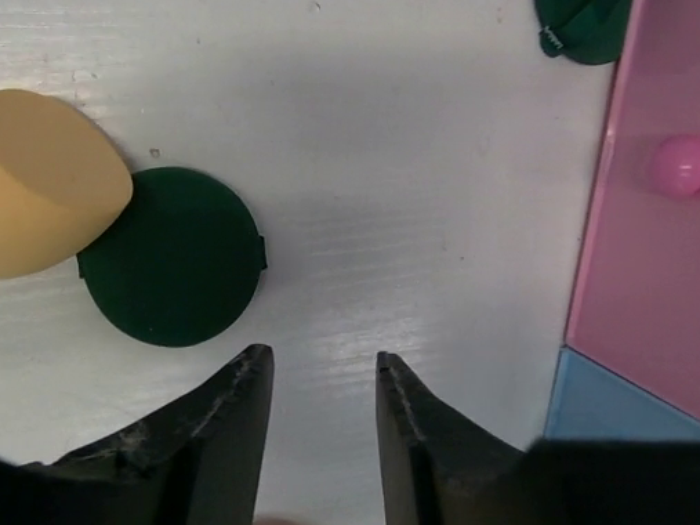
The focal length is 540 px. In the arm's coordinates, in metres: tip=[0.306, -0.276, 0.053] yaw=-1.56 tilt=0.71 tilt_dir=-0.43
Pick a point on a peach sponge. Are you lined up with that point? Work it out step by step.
Peach sponge: pixel (11, 184)
Going straight down, the gripper lands at: (286, 323)
Gap right in the picture ≈ -0.068 m
Gap up in the picture ≈ 0.049 m
Picture right, in the arm's axes = (cos(yaw), sin(yaw)) = (cos(-1.56), sin(-1.56)) = (0.011, -1.000)
Picture up, in the arm's axes = (-sin(yaw), cos(yaw)) = (1.000, 0.011)
Move = gap right × picture right + gap up × picture up = -0.068 × (0.011, -1.000) + 0.049 × (1.000, 0.011) = (0.048, 0.069) m
Goal = tip + move = (0.306, -0.276) + (0.048, 0.069) = (0.354, -0.207) m
Length of the move = √(0.048² + 0.069²) = 0.084 m
Lined up (within 0.02 m)? 0.084 ≥ 0.02, so no
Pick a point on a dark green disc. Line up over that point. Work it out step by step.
Dark green disc: pixel (173, 257)
Going straight down, the gripper lands at: (286, 323)
Gap right in the picture ≈ -0.036 m
Gap up in the picture ≈ 0.025 m
Picture right, in the arm's axes = (cos(yaw), sin(yaw)) = (cos(-1.56), sin(-1.56)) = (0.011, -1.000)
Picture up, in the arm's axes = (-sin(yaw), cos(yaw)) = (1.000, 0.011)
Move = gap right × picture right + gap up × picture up = -0.036 × (0.011, -1.000) + 0.025 × (1.000, 0.011) = (0.025, 0.036) m
Goal = tip + move = (0.306, -0.276) + (0.025, 0.036) = (0.331, -0.240) m
Length of the move = √(0.025² + 0.036²) = 0.044 m
Lined up already (within 0.02 m)? 0.044 ≥ 0.02, so no
